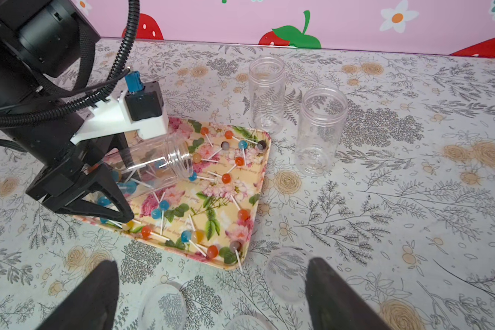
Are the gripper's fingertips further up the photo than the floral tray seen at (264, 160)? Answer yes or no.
no
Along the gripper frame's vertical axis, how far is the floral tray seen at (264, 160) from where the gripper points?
down 12.6 cm
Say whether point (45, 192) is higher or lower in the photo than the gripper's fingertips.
higher
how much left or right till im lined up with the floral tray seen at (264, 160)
right 8.2 cm
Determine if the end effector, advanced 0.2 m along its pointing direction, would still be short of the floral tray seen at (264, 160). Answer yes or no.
yes
